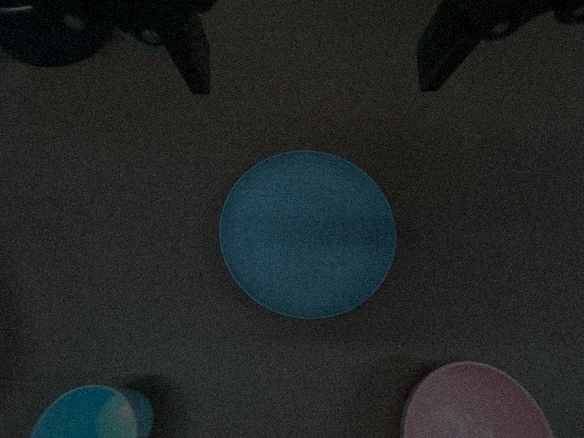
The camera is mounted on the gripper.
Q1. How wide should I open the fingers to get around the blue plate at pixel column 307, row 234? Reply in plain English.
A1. I'd say 207 millimeters.

